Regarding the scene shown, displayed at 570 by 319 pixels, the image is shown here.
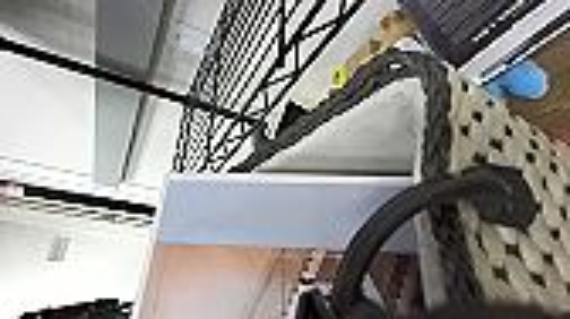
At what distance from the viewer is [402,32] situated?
19.54 inches

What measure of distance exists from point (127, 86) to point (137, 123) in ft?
0.951

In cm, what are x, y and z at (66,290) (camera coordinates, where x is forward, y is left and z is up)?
(235.1, 168.3, -102.4)

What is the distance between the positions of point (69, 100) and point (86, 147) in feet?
1.012

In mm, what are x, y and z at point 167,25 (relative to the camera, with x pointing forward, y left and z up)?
(664, 245, 307)

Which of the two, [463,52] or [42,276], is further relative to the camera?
[42,276]

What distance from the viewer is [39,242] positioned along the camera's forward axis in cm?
234.6

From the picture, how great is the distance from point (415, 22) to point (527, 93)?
7.00 inches

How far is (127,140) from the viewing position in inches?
41.88

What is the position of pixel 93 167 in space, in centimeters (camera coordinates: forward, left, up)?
(130.5, 81.1, -2.6)

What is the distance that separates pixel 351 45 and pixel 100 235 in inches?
106.97

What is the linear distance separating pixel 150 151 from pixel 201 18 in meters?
0.703

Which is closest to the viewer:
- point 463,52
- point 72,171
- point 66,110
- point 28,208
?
point 463,52

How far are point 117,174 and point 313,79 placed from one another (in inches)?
39.98

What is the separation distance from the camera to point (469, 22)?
358 mm

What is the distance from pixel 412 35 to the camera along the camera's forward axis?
0.492m

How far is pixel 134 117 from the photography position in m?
0.933

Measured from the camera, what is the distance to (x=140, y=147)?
3.859 feet

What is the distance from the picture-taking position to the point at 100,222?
8.002 feet

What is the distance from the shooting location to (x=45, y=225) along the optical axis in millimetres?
2384

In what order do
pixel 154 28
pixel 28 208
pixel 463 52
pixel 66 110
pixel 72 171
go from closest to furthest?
pixel 463 52 → pixel 154 28 → pixel 66 110 → pixel 72 171 → pixel 28 208

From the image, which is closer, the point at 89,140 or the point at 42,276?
the point at 89,140

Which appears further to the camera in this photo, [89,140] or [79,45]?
[89,140]
